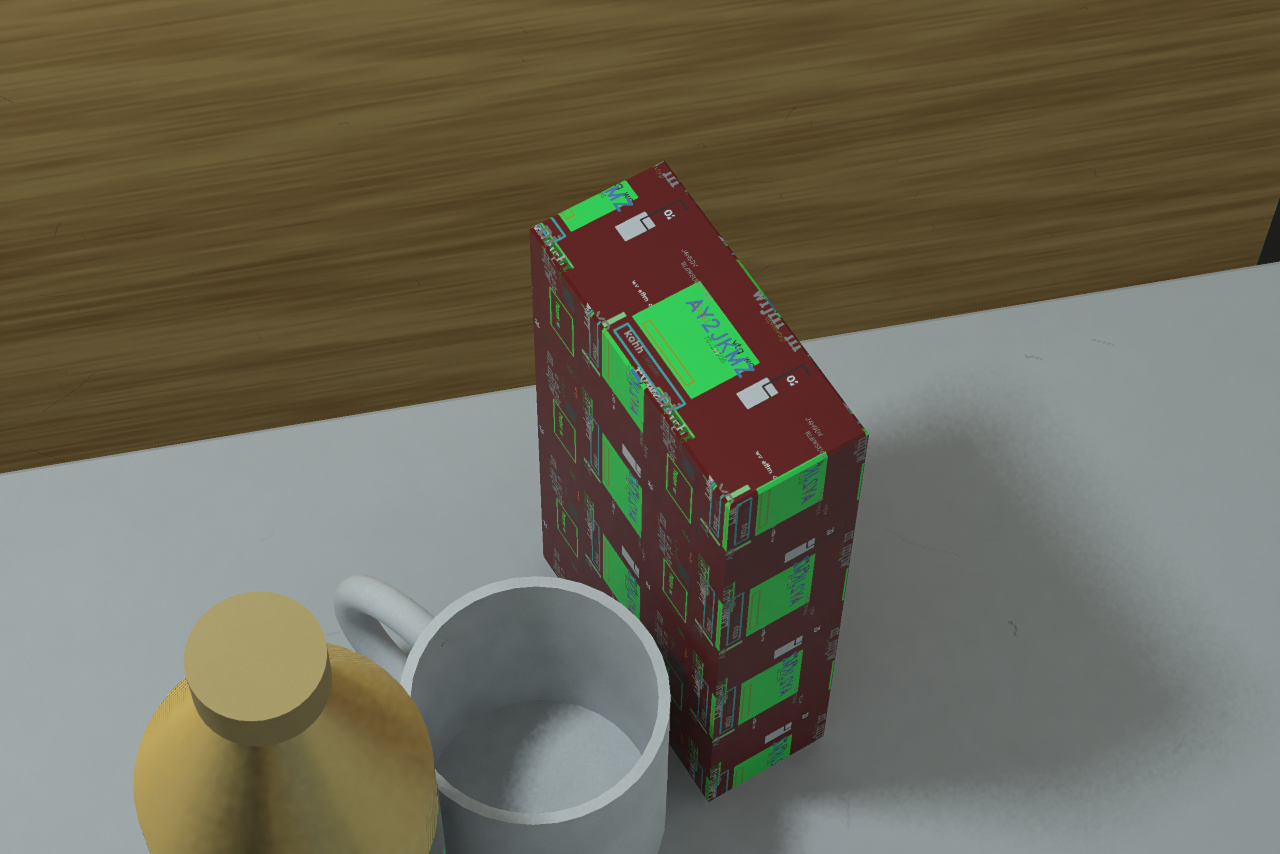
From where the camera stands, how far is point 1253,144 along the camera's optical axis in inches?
46.94

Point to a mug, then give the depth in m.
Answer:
(529, 712), 0.847 m

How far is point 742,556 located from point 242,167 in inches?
16.32

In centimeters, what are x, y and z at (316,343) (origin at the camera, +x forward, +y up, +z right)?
(118.3, 3.3, -12.7)

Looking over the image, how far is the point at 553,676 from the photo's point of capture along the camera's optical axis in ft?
2.739

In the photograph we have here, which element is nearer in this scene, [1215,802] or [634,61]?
[1215,802]

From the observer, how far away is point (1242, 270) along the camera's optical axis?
0.927 meters

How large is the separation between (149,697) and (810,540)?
8.82 inches

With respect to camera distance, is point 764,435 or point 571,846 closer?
point 764,435

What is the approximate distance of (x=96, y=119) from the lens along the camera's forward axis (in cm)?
103.2

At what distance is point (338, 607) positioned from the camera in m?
0.814

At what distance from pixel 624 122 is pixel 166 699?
0.452 meters

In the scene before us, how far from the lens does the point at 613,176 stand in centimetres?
112.4

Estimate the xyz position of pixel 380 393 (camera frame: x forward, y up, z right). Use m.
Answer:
(1.226, 0.014, -0.105)

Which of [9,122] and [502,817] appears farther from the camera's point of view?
[9,122]

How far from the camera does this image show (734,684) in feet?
2.548

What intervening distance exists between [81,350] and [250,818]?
0.530m

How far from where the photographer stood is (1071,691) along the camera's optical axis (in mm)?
856
